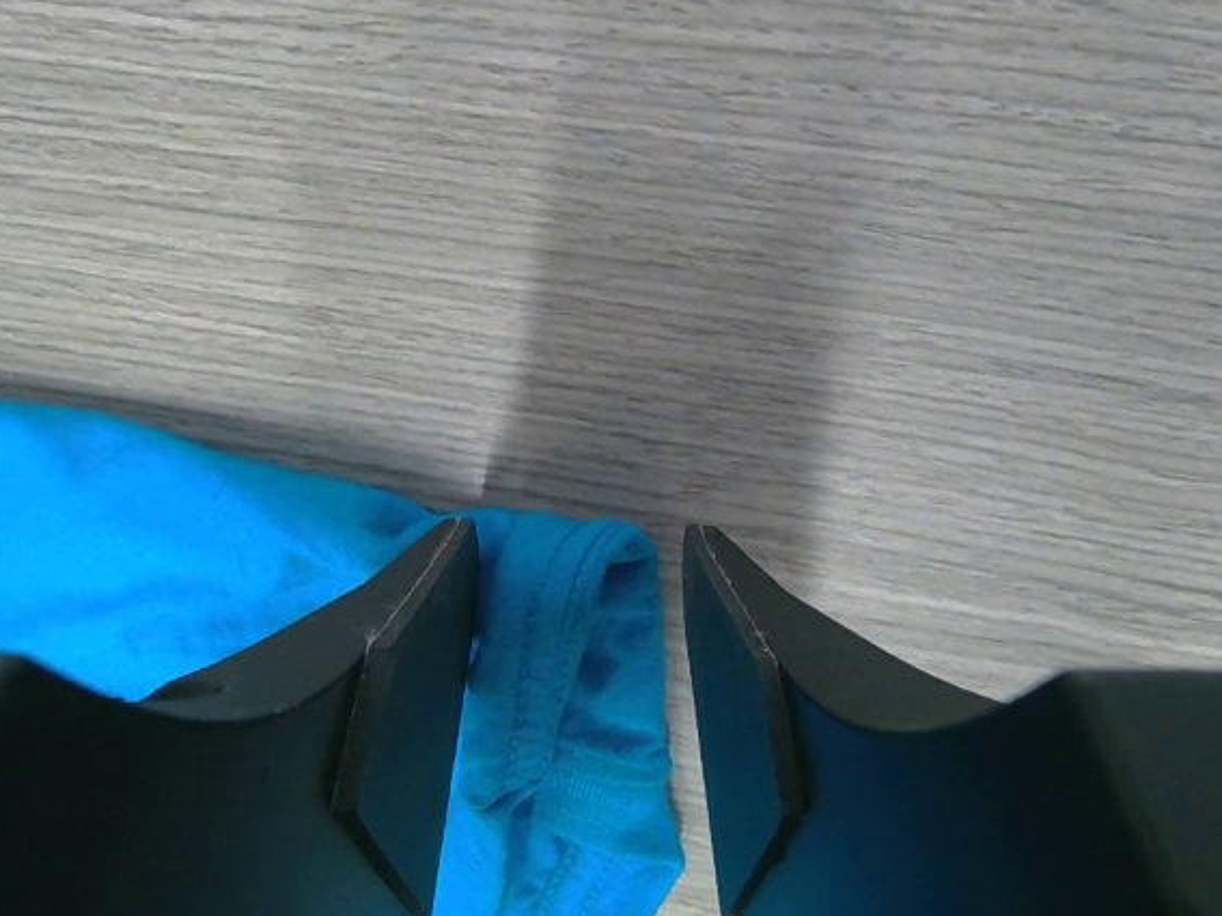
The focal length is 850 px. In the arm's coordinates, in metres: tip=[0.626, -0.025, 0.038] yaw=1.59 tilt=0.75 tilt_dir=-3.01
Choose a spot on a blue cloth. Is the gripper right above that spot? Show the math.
Blue cloth: pixel (106, 548)
Going straight down, the gripper lands at: (576, 539)
Offset right in the picture ≈ -0.092 m
Offset up in the picture ≈ -0.005 m
Picture right, in the arm's axes = (cos(yaw), sin(yaw)) = (cos(1.59), sin(1.59)) = (-0.019, 1.000)
Picture up, in the arm's axes = (-sin(yaw), cos(yaw)) = (-1.000, -0.019)
Move = offset right · picture right + offset up · picture up = -0.092 · (-0.019, 1.000) + (-0.005) · (-1.000, -0.019) = (0.007, -0.092) m
New position = tip + move = (0.626, -0.025) + (0.007, -0.092) = (0.633, -0.117) m
Distance to move = √(0.007² + (-0.092)²) = 0.092 m
Lined up (within 0.02 m)? 0.092 ≥ 0.02, so no
